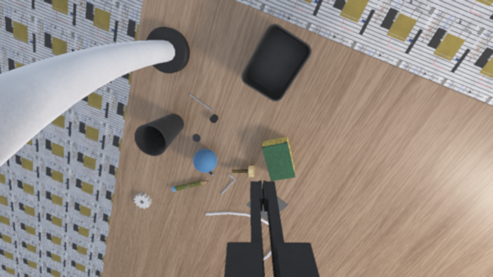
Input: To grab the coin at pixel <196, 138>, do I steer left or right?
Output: left
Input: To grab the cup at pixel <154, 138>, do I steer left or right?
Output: left
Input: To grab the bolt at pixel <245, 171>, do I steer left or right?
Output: left
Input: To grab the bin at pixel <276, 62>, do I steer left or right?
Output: right
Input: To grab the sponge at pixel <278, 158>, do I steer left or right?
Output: right
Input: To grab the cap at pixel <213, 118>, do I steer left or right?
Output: left
